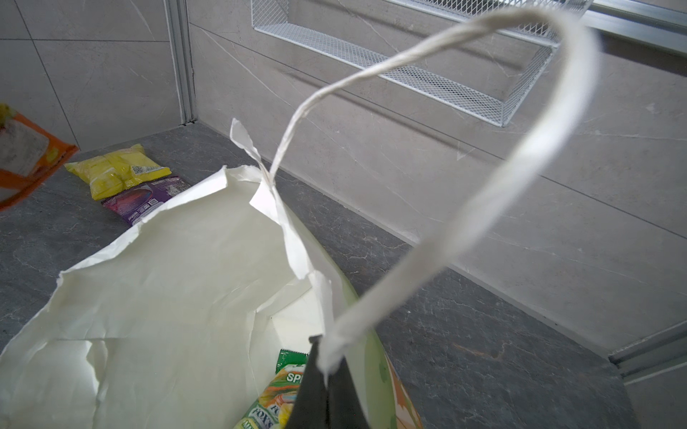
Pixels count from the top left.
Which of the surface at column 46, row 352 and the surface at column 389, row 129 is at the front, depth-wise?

surface at column 46, row 352

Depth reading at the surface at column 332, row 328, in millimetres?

83

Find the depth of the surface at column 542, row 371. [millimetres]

398

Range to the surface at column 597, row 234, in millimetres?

401

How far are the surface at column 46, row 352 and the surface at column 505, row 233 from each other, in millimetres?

626

